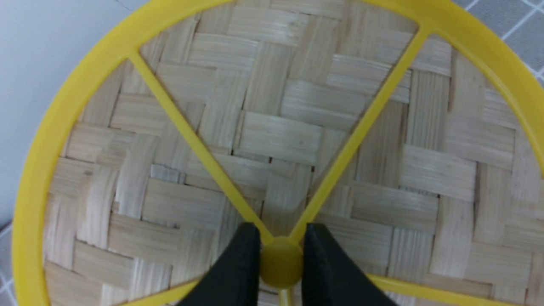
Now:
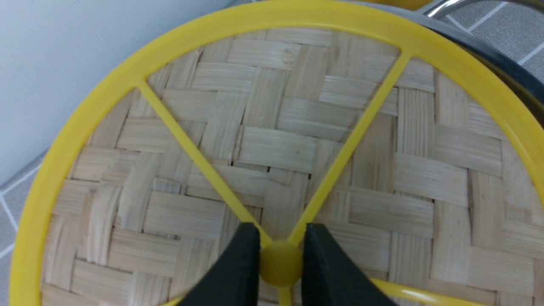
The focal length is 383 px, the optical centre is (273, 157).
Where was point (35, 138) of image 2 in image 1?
hidden
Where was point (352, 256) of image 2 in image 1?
on the gripper
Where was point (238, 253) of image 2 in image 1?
on the gripper
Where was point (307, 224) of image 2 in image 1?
on the gripper
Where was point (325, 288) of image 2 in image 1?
on the gripper
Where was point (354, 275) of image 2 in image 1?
on the gripper
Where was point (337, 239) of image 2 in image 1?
on the gripper
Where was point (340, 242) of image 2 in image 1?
on the gripper
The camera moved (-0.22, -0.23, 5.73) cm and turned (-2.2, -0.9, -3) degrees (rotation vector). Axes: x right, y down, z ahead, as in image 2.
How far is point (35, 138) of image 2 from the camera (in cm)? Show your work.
In image 1: hidden, so can't triangulate
Depth ≈ 27.1 cm
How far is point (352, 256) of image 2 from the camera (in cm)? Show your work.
In image 1: it moves with the camera, so can't triangulate
Depth ≈ 11.7 cm
